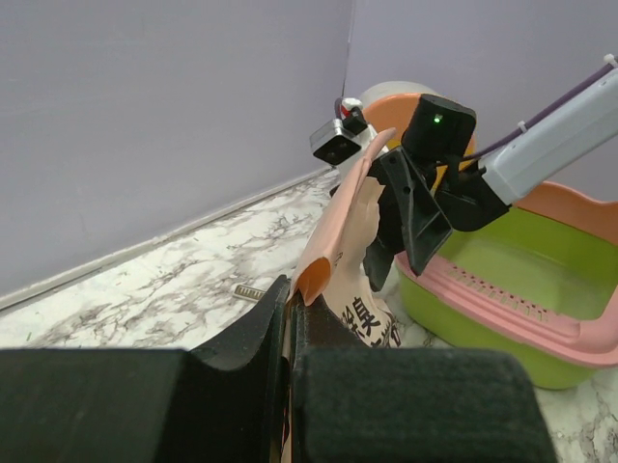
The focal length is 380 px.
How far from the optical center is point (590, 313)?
0.550 metres

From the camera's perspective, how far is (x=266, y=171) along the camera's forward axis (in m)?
0.832

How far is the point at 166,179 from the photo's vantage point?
0.637 metres

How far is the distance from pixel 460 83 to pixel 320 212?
15.70 inches

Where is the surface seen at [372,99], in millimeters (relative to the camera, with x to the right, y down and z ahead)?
(104, -239, 660)

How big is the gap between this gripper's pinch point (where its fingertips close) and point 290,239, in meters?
0.532

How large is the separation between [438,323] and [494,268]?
0.775ft

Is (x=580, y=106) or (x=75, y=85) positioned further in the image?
(x=75, y=85)

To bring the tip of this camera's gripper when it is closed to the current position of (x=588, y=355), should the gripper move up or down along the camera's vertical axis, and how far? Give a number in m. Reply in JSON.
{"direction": "down", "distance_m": 0.102}

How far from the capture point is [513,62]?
71.5 cm

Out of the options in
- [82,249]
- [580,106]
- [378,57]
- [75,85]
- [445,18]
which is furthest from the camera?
[378,57]

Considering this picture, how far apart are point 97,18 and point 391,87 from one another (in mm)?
472

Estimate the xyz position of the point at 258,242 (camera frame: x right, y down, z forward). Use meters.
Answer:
(-0.095, 0.010, 0.662)

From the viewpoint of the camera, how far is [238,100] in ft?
2.282

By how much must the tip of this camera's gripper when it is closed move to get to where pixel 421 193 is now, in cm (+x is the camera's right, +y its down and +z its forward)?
(11.4, -6.1, 22.0)

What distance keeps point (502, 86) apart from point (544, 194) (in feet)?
0.807

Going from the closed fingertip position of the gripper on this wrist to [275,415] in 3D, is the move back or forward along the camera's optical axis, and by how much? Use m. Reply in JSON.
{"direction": "back", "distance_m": 0.076}

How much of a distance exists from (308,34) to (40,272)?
0.648m

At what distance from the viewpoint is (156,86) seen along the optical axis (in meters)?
0.558

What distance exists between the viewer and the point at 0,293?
19.57 inches

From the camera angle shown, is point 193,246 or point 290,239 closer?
point 193,246

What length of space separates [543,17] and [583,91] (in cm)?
41.9

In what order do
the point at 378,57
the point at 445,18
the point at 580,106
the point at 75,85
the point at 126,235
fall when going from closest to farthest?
the point at 580,106 → the point at 75,85 → the point at 126,235 → the point at 445,18 → the point at 378,57

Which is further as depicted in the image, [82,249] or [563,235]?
[563,235]

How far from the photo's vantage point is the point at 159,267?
1.896 feet

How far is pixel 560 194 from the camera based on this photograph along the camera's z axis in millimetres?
623

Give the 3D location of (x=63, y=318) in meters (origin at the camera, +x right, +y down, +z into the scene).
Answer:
(-0.314, 0.104, 0.472)
